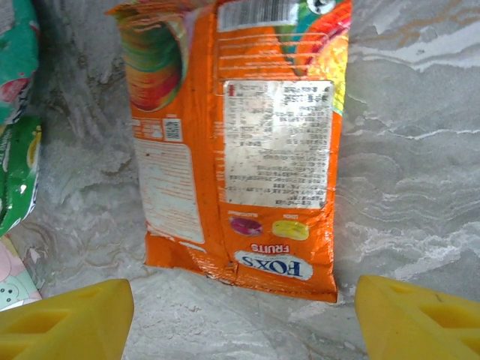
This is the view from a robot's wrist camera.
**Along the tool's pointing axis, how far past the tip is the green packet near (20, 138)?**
172 mm

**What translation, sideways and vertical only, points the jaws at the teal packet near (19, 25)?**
Left 152 mm / up 83 mm

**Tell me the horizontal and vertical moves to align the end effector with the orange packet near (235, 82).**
Left 3 mm / up 56 mm

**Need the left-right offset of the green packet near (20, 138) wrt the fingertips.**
Left 189 mm

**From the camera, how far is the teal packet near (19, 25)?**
198 mm

